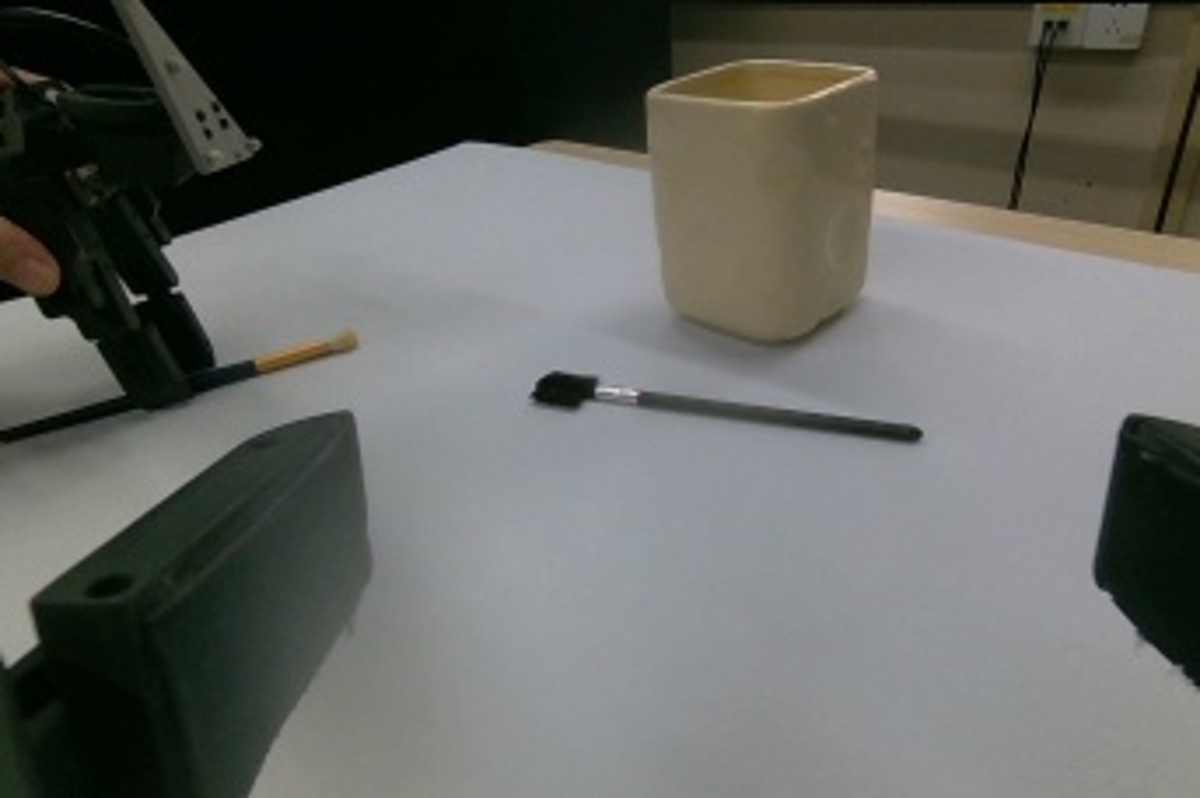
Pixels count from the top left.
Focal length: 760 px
the cream square cup at (760, 197) max extent: 14 centimetres.
gripper opening for the cream square cup at (760, 197): 10 centimetres.
far object the cream square cup at (760, 197) vs the brush at (295, 358): The brush.
the cream square cup at (760, 197) to the brush at (295, 358) straight line: 24 centimetres.
